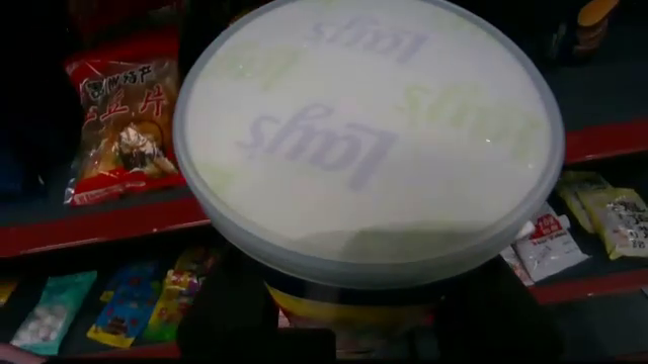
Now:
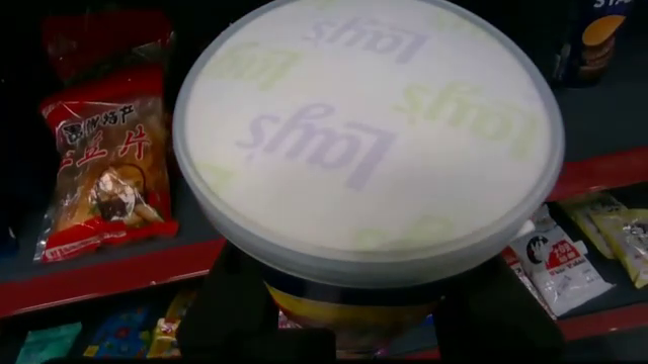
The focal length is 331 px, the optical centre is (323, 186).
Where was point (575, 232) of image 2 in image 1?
[561, 207]
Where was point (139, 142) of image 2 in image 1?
[157, 100]
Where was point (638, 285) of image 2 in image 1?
[612, 257]
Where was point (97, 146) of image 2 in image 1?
[119, 102]
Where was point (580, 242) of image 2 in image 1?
[564, 216]
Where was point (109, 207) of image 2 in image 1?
[130, 159]
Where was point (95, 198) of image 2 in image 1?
[118, 150]
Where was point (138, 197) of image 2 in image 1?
[156, 151]
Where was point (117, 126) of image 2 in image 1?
[137, 85]
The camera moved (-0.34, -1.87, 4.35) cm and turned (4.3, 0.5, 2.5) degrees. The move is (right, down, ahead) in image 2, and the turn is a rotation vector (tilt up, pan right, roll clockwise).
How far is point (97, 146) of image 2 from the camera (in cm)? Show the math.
In image 1: (119, 102)
Lens distortion: small
With the camera's turn undone = (119, 102) rotated by (-4.3, -0.5, -2.5) degrees = (115, 136)
Shift in x = 115 - 97 = 18 px
Pixels from centre = 115 - 323 = -208 px
Depth = (focal length · move right - pixels from centre · move ahead) / shift = (331 · (-0.34) - (-208) · 4.35) / 18 = (-112.54 - (-904.8)) / 18 = 792.26 / 18 = 44.0 cm
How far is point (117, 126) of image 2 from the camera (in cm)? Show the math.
In image 1: (137, 85)
Lens distortion: small
With the camera's turn undone = (137, 85) rotated by (-4.3, -0.5, -2.5) degrees = (133, 119)
Shift in x = 133 - 117 = 16 px
Pixels from centre = 133 - 323 = -190 px
Depth = (focal length · move right - pixels from centre · move ahead) / shift = (331 · (-0.34) - (-190) · 4.35) / 16 = (-112.54 - (-826.5)) / 16 = 713.96 / 16 = 44.6 cm
